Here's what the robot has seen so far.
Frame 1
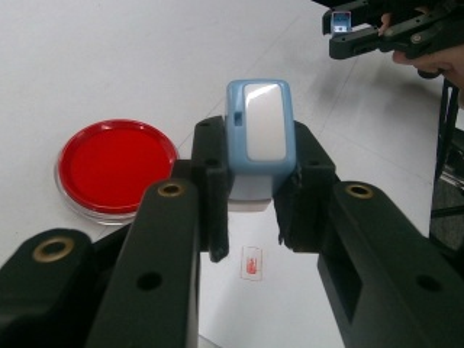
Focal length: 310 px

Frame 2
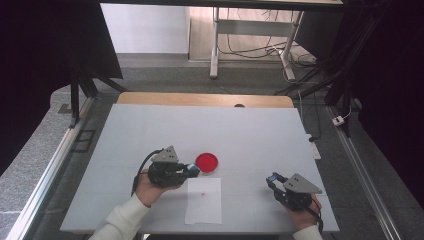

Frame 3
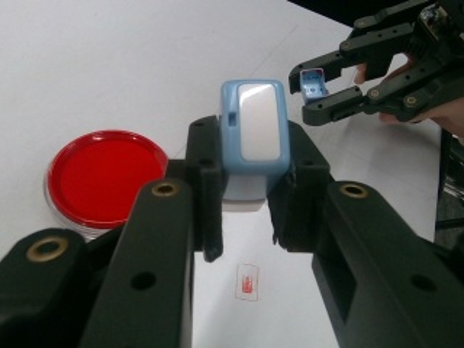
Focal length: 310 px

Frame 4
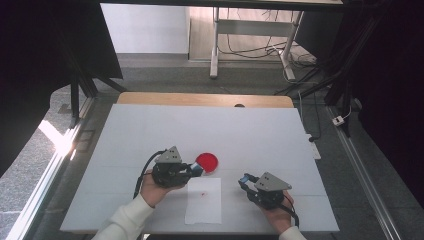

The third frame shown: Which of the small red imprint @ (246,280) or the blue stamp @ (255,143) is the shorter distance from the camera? Pretty sure it's the blue stamp.
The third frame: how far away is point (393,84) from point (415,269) I'd say 18.8 cm.
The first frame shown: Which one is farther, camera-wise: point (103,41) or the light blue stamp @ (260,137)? I'd go with point (103,41).
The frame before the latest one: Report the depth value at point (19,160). I'd estimate 20.4 cm.
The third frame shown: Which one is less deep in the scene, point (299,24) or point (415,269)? Closer: point (415,269)
